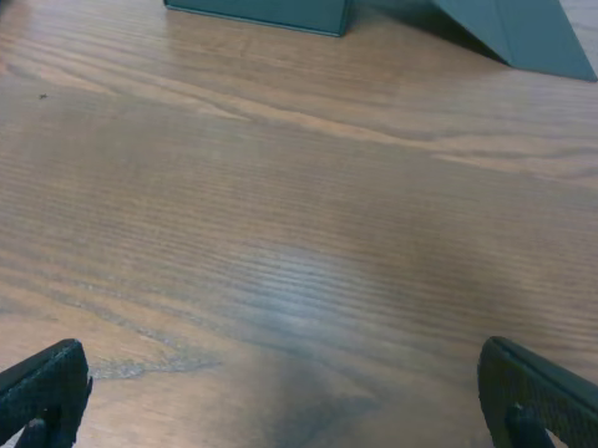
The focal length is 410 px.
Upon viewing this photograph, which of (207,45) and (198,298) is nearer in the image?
(198,298)

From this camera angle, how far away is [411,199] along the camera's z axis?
277 millimetres

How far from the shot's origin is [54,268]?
0.22 metres

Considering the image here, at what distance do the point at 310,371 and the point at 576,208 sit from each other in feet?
0.73

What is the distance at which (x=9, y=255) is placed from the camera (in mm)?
219

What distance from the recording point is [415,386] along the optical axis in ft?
0.67

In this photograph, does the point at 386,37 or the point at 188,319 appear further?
the point at 386,37

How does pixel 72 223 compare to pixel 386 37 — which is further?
pixel 386 37

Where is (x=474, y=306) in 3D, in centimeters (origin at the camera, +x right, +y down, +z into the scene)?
(9.9, 4.7, 23.4)

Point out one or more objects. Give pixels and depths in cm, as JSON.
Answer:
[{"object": "table", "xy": [293, 213], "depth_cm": 25.9}]

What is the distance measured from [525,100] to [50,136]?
0.39 metres

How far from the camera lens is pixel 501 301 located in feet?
0.78

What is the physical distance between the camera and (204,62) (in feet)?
1.13

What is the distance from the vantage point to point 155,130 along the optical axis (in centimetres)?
29.0

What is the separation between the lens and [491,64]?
39.1cm

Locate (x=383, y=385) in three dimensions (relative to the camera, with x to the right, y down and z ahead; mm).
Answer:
(41, 80, 202)

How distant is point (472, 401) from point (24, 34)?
1.452 ft

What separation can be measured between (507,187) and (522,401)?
24.4cm
